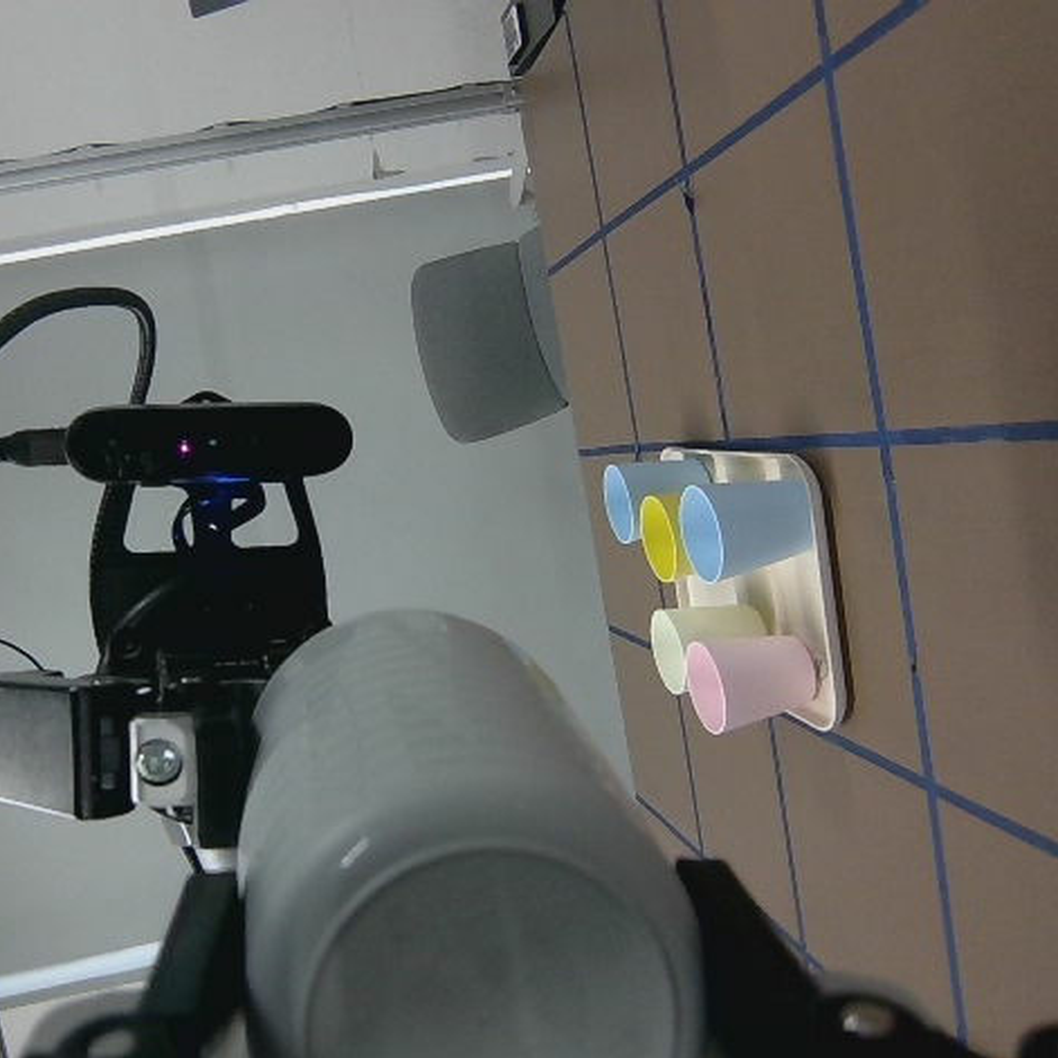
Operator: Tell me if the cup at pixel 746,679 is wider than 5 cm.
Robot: Yes.
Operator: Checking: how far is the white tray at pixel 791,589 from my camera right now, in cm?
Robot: 84.5 cm.
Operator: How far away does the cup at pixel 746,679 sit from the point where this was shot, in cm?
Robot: 81.5 cm.
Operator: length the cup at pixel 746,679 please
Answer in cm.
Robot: 10.0 cm.
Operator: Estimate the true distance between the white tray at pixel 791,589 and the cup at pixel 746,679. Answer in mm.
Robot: 89 mm.
